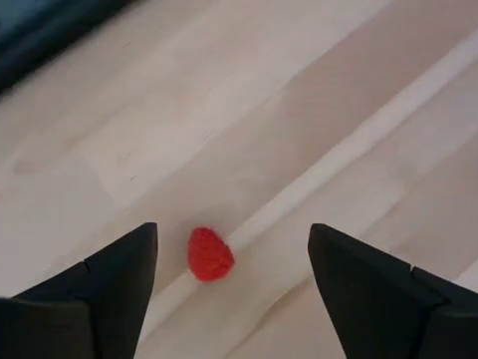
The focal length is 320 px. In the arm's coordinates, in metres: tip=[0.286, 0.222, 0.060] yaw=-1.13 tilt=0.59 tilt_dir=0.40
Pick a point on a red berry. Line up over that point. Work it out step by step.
Red berry: at (210, 253)
Spot straight below the gripper: (215, 246)
Error right in the picture ~ -0.003 m
Error up in the picture ~ -0.004 m
Picture right, in the arm's axes = (cos(yaw), sin(yaw)) = (cos(-1.13), sin(-1.13)) = (0.427, -0.904)
Picture up, in the arm's axes = (-sin(yaw), cos(yaw)) = (0.904, 0.427)
Move = error right * picture right + error up * picture up = -0.003 * (0.427, -0.904) + (-0.004) * (0.904, 0.427) = (-0.005, 0.001) m
Goal = tip + move = (0.286, 0.222) + (-0.005, 0.001) = (0.281, 0.223) m
Distance to move = sqrt((-0.005)**2 + 0.001**2) = 0.005 m
Lined up before moving (within 0.02 m)? 0.005 < 0.02, so yes
